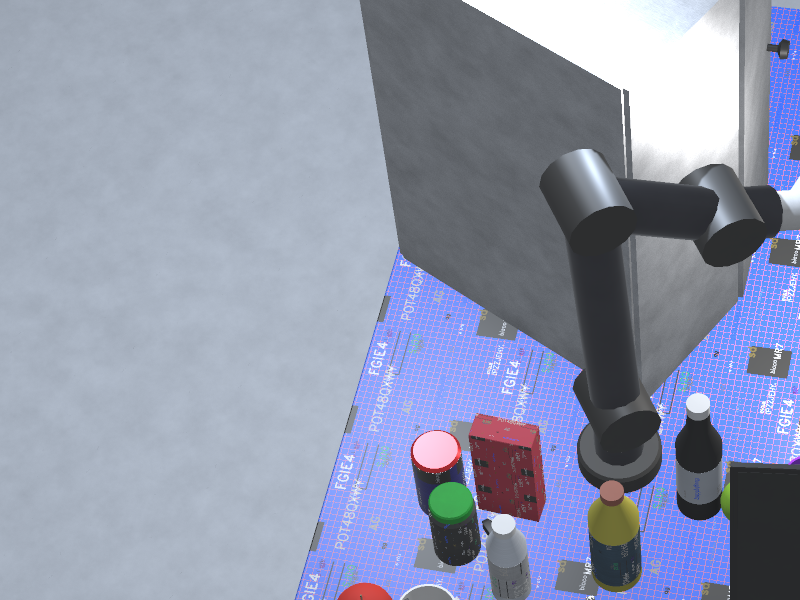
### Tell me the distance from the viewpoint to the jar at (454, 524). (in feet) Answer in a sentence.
The jar at (454, 524) has a depth from the camera of 11.5ft.

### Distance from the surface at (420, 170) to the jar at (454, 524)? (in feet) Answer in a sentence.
distance from the jar at (454, 524) to the surface at (420, 170) is roughly 1.6ft

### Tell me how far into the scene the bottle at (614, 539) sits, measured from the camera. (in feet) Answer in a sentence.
Measured from the camera, the bottle at (614, 539) is 11.2ft away.

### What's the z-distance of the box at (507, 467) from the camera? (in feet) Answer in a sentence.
In camera coordinates, the box at (507, 467) has a depth of 11.5ft.

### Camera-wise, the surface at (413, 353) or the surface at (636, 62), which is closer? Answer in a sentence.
The nearer to the camera, of the surface at (413, 353) and the surface at (636, 62), is the surface at (636, 62).

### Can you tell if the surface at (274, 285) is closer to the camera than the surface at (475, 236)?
No.

